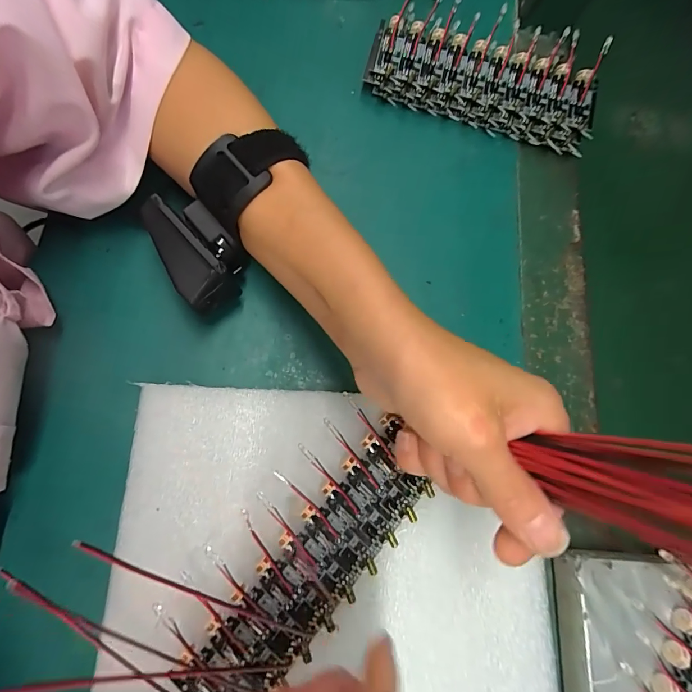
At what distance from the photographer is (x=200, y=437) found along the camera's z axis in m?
0.21

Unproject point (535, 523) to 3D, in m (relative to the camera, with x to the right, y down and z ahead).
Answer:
(0.068, 0.064, 0.153)

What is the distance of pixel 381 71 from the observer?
275 millimetres

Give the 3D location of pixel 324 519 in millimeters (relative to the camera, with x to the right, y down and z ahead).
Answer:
(-11, 87, 210)

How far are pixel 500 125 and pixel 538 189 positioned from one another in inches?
2.16

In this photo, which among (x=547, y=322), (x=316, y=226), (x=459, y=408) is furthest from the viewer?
(x=547, y=322)

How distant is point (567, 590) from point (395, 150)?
11.64 inches

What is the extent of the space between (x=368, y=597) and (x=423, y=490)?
5.8 cm

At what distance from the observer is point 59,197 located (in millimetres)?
198

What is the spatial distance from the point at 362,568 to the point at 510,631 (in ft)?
0.26

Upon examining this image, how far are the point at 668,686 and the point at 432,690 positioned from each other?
0.11 meters

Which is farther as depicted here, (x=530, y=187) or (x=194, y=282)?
(x=530, y=187)

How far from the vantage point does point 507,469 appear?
15.0 centimetres

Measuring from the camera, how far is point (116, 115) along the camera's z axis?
19.1 cm

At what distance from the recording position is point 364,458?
219mm

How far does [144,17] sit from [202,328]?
15.9 cm

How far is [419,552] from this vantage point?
0.22 m

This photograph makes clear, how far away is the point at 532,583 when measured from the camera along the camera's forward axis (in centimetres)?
22.3

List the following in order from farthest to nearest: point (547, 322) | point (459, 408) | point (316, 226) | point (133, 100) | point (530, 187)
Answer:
point (530, 187)
point (547, 322)
point (133, 100)
point (316, 226)
point (459, 408)

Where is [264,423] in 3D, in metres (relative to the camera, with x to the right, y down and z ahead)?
(-0.045, 0.042, 0.221)

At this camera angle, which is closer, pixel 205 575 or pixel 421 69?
pixel 205 575

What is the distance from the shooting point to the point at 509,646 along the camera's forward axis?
0.21 m

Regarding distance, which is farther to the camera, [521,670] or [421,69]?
[421,69]
